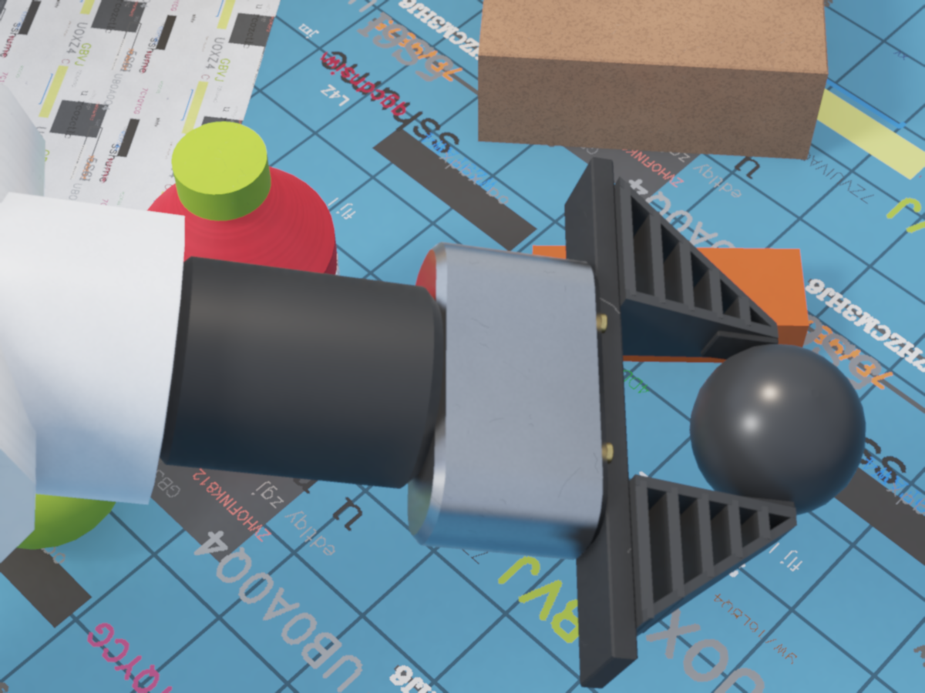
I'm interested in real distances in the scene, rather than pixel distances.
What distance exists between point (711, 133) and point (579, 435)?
0.339 m

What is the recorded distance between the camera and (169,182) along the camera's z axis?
69.5cm

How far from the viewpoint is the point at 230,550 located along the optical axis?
23.51 inches

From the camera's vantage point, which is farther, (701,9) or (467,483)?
(701,9)

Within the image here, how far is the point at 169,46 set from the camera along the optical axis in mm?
739

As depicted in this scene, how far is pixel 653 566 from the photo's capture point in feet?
1.257

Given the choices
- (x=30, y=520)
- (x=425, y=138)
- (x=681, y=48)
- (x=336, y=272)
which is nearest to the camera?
(x=30, y=520)

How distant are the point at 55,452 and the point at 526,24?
0.374m

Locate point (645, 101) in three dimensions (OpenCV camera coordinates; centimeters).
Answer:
(7.4, -10.0, 67.8)

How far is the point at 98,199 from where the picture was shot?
0.690m

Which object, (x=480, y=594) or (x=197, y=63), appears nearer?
(x=480, y=594)

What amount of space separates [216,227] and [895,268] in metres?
0.287

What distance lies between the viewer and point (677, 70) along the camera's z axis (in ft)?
2.171

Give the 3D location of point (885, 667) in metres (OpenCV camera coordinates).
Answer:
(0.145, 0.110, 0.570)

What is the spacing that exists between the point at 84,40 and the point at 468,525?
445 millimetres

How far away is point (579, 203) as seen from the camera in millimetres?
427

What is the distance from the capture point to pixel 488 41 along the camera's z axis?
26.25 inches
